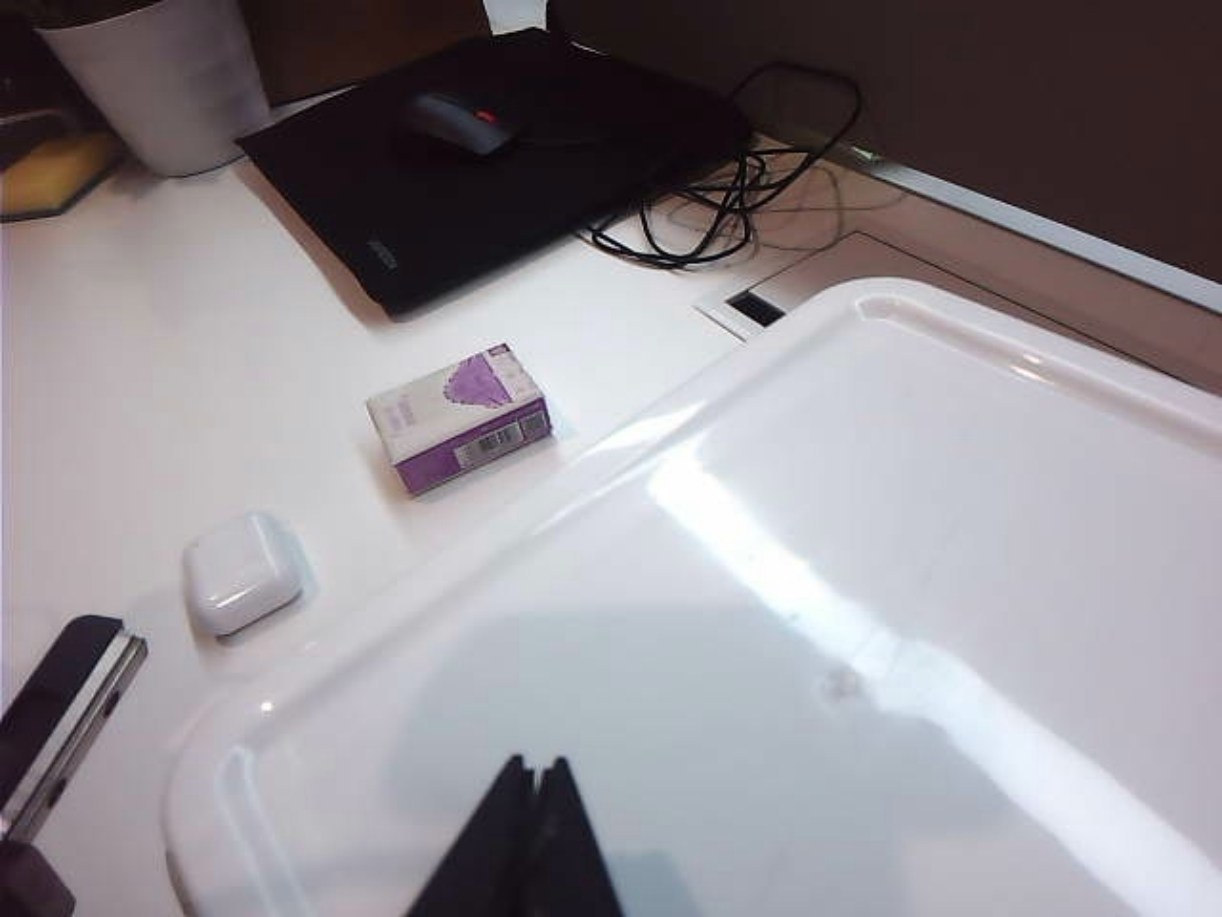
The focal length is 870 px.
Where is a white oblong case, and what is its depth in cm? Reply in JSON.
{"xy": [245, 574], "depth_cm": 36.2}
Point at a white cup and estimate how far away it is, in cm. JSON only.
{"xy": [163, 77], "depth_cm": 71.7}
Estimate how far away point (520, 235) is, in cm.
53.9
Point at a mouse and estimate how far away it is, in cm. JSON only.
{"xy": [461, 123], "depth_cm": 61.3}
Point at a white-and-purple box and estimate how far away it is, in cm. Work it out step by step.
Location: (461, 417)
Opposite edges: (384, 451), (536, 385)
Size in pixels = √((536 − 384)² + (451 − 385)²) = 166 px
Real size ≈ 7.5 cm
Depth = focal length × real size ÷ size in pixels = 870 × 7.5 ÷ 166 = 39.3 cm
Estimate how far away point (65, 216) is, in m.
0.76
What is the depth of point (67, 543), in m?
0.43
